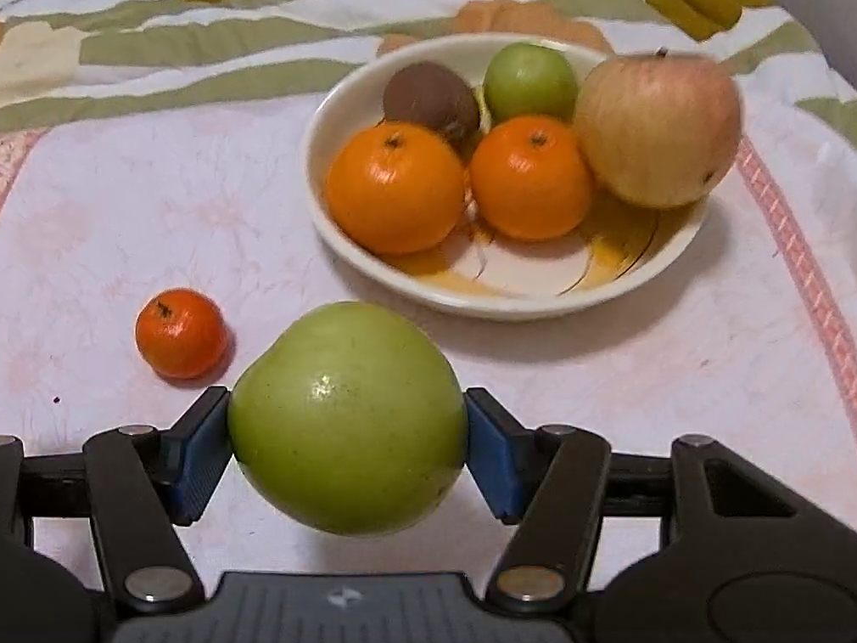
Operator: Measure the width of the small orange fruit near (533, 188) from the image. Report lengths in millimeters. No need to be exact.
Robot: 50
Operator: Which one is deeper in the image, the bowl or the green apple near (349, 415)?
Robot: bowl
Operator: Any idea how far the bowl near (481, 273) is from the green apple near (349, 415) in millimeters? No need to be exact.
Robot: 176
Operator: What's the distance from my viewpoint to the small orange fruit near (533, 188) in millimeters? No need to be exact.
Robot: 257
